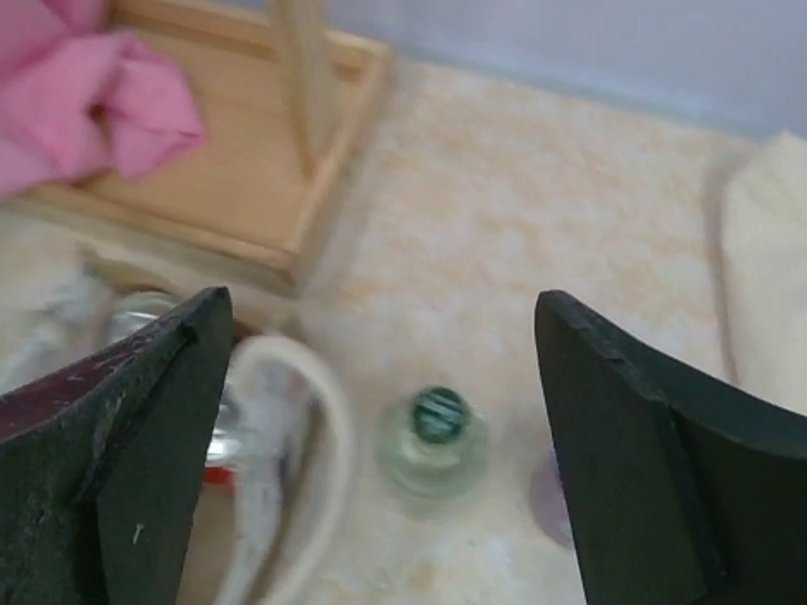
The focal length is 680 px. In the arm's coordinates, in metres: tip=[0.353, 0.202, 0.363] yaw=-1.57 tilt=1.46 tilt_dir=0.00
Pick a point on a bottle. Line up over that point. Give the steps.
Bottle: pixel (435, 449)
Going straight down, the gripper lands at: (389, 535)
Error right in the picture ≈ 0.022 m
Error up in the picture ≈ 0.018 m
Picture right, in the arm's axes = (cos(yaw), sin(yaw)) = (cos(-1.57), sin(-1.57)) = (0.001, -1.000)
Picture up, in the arm's axes = (-sin(yaw), cos(yaw)) = (1.000, 0.001)
Move = error right * picture right + error up * picture up = 0.022 * (0.001, -1.000) + 0.018 * (1.000, 0.001) = (0.018, -0.022) m
Target = tip + move = (0.353, 0.202) + (0.018, -0.022) = (0.371, 0.180) m
Length of the move = sqrt(0.018^2 + (-0.022)^2) = 0.028 m
Lined up before moving (within 0.02 m)? 0.028 >= 0.02, so no
